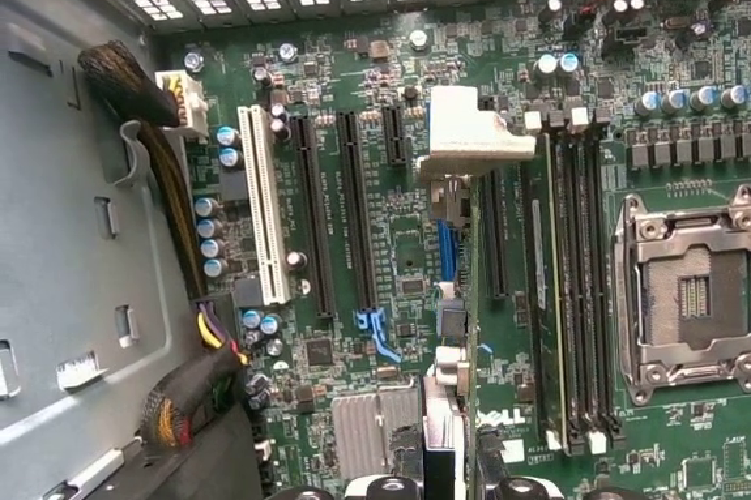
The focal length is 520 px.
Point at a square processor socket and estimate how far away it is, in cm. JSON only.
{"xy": [688, 268], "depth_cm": 24.4}
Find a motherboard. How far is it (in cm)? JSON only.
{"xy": [628, 313], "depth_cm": 24.0}
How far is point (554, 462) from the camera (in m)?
0.257
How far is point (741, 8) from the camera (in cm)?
23.3
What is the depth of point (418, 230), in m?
0.240
